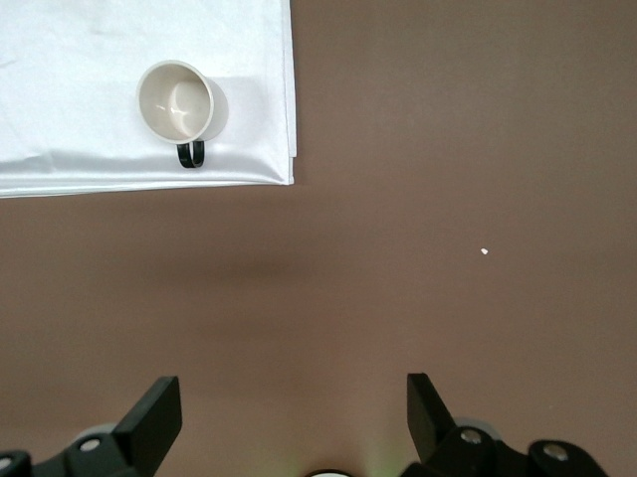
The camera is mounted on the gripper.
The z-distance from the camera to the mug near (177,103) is 53.5 cm.
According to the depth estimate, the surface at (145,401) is 12.7 cm from the camera.
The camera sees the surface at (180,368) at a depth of 63.3 cm.
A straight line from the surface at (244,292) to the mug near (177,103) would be 29.1 cm long.
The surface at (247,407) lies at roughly 64.5 cm from the camera.
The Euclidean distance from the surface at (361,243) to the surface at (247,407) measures 34.1 cm.
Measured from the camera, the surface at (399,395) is 62.8 cm away.
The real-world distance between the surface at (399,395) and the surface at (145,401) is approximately 57.1 cm.
